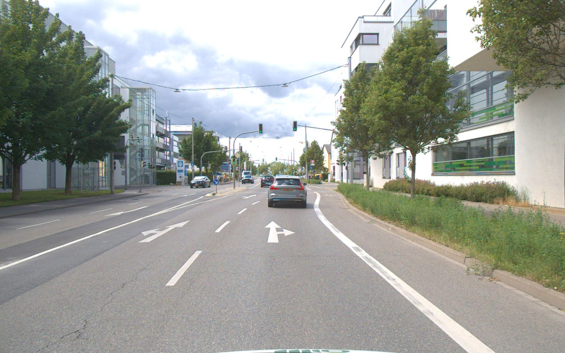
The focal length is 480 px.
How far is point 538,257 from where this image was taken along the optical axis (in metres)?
7.74

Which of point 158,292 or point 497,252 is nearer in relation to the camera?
point 158,292

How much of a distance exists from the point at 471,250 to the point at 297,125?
129 feet

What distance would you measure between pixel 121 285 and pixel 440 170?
31455mm

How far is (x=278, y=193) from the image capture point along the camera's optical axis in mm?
21584

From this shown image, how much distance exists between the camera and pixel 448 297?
20.3ft

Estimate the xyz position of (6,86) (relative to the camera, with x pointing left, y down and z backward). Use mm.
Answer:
(14219, -4223, -24076)

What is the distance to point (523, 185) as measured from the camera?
76.6 ft

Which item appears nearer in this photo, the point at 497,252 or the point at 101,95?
the point at 497,252

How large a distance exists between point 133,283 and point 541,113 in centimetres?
2093

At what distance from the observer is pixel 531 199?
22.5 m

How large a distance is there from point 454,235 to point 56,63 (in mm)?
29666

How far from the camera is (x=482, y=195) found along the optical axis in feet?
80.1

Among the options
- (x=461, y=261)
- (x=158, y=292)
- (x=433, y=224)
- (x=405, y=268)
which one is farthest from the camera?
(x=433, y=224)

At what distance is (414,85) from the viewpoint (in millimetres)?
18545

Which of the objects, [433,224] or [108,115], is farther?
[108,115]

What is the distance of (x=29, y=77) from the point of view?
29287 millimetres

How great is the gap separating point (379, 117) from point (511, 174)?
11387mm

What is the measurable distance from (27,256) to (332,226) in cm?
825

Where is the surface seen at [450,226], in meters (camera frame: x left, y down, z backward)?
(-3.48, 1.07, -10.14)

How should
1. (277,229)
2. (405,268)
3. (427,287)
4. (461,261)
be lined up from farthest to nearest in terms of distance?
(277,229), (461,261), (405,268), (427,287)

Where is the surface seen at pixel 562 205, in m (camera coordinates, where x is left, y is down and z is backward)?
(-11.75, 1.29, -20.30)

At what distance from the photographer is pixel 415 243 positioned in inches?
435
